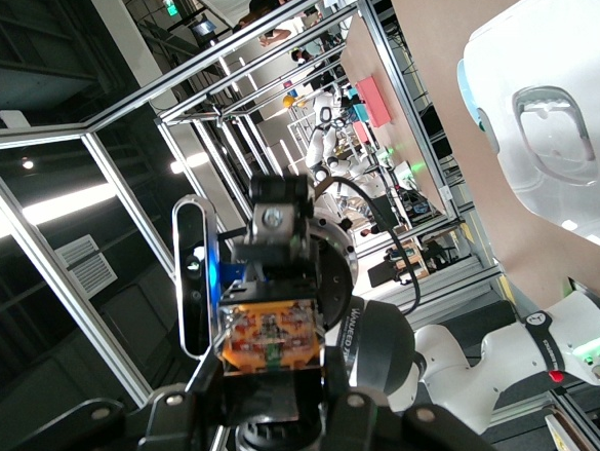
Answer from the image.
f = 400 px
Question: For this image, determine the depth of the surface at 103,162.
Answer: roughly 150.5 cm

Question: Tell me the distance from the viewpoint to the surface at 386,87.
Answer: roughly 229.4 cm

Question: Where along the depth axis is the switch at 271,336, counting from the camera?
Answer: roughly 13.5 cm

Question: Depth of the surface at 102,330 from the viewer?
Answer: roughly 109.8 cm

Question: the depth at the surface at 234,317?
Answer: roughly 13.5 cm

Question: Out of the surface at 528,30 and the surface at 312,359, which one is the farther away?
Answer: the surface at 528,30

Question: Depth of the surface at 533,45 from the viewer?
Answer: roughly 32.9 cm

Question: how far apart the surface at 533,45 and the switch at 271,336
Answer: roughly 34.1 cm

